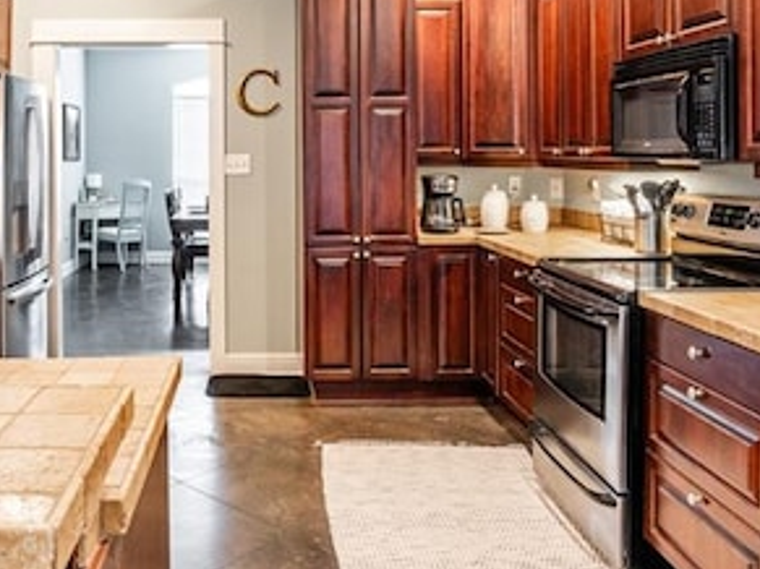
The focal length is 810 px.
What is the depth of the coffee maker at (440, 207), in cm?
456.2
